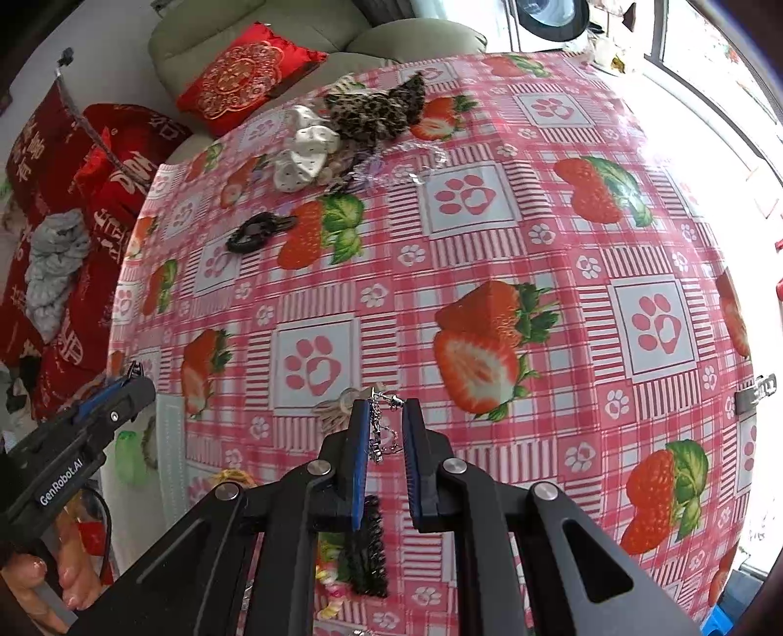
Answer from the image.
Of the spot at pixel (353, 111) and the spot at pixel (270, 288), the spot at pixel (270, 288) is lower.
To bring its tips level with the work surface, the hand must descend 6 centimeters.
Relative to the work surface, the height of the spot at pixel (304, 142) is 4 centimeters.
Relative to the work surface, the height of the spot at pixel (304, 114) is 5 centimeters.
